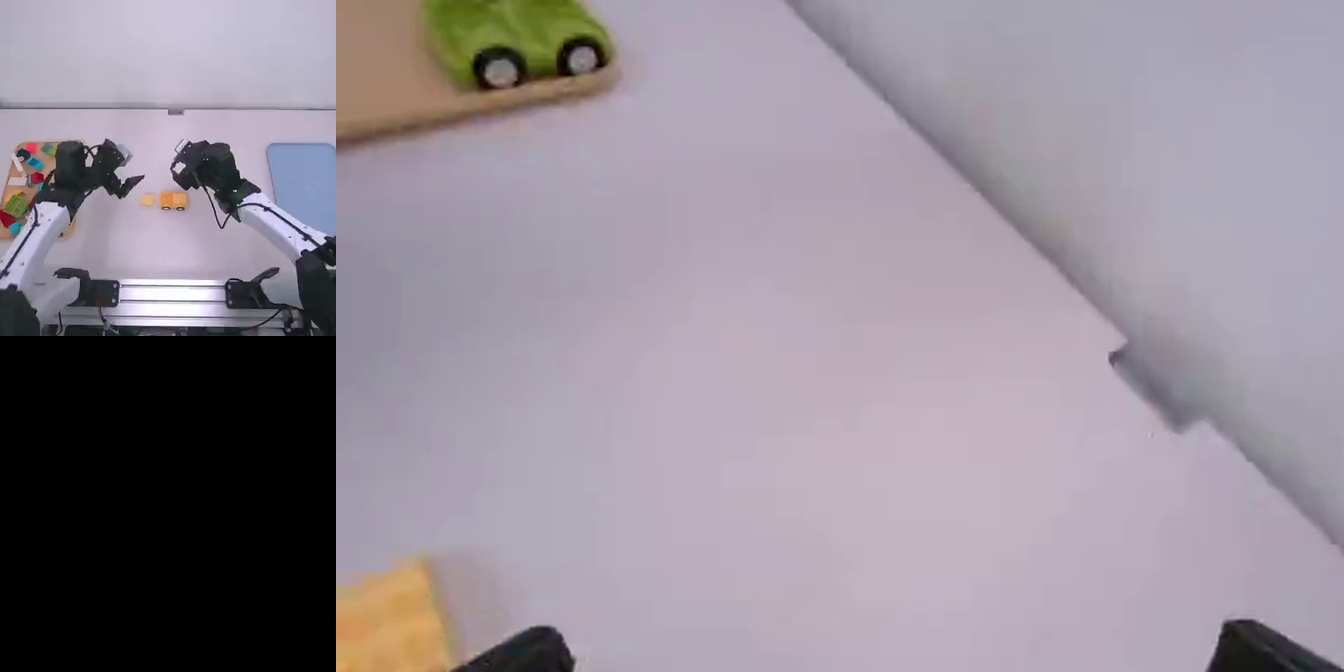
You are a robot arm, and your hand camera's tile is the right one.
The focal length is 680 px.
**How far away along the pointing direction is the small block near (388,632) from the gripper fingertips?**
10.2 cm

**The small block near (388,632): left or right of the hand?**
left

